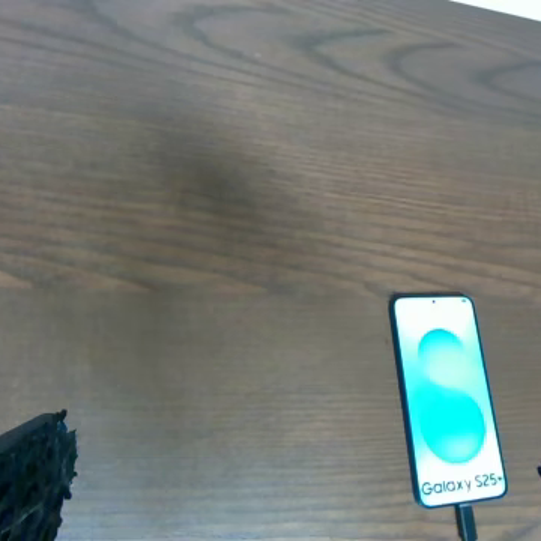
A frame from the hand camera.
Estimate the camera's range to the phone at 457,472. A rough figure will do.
36 cm

